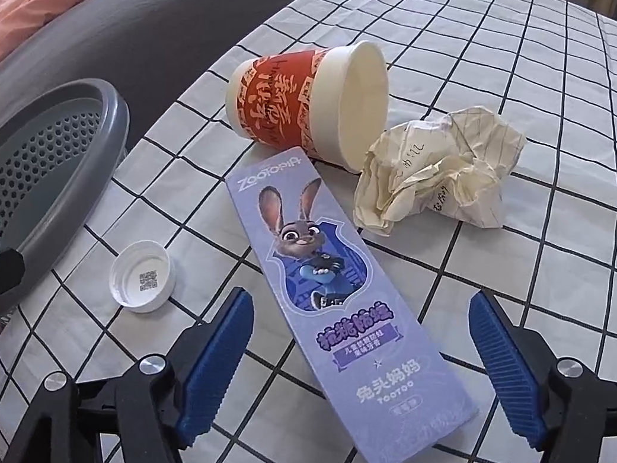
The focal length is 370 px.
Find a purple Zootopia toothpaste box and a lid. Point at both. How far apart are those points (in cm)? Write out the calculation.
Purple Zootopia toothpaste box: pixel (396, 395), depth ≈ 11.2 cm
Lid: pixel (142, 272), depth ≈ 17.4 cm
Difference in the image plane ≈ 13.7 cm
Depth difference = 17.4 - 11.2 = 6.2 cm
Distance = √(difference in the image plane² + depth difference²) = √(13.7² + 6.2²) = 15.0 cm
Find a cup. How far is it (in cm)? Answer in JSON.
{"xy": [320, 101], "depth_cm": 16.6}
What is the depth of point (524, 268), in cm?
17.2
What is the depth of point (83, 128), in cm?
31.5
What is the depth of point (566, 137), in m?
0.226
